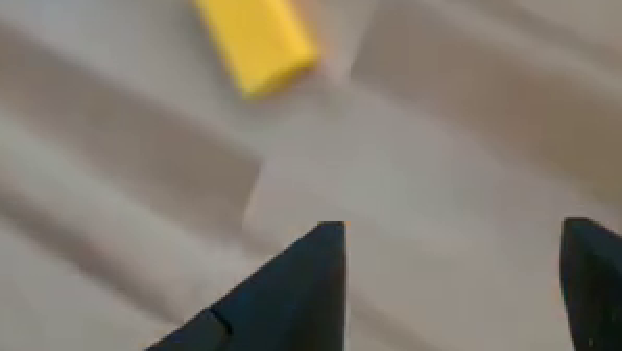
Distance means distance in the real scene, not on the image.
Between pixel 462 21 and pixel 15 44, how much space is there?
0.687ft

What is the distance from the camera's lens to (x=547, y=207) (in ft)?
0.783

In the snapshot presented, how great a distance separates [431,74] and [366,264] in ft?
0.258

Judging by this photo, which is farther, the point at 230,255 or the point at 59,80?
the point at 59,80

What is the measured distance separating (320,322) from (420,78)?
7.07 inches

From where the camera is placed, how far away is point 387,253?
0.265 metres

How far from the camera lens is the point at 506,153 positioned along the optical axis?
9.55 inches

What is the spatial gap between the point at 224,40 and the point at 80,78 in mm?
85

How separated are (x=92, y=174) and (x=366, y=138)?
5.13 inches

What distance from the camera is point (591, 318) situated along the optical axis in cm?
8.9

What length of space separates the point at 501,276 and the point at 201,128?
138 millimetres

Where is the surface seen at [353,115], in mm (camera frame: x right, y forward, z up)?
(17, 265, 24)

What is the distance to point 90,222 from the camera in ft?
1.049

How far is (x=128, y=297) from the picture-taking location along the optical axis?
12.41 inches

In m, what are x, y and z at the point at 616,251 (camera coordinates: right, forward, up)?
(0.041, 0.088, -0.010)

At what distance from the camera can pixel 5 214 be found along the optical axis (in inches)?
13.35

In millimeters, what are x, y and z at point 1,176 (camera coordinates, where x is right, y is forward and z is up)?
(-144, 338, 0)

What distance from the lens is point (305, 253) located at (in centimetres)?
9.4

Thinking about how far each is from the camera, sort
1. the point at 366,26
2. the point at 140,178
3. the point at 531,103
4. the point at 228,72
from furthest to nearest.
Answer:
the point at 140,178, the point at 228,72, the point at 366,26, the point at 531,103

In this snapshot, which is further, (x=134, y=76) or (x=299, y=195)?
(x=134, y=76)

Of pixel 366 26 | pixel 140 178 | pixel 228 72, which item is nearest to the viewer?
pixel 366 26

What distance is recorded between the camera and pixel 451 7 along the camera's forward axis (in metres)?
0.245

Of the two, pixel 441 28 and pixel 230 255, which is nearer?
pixel 441 28
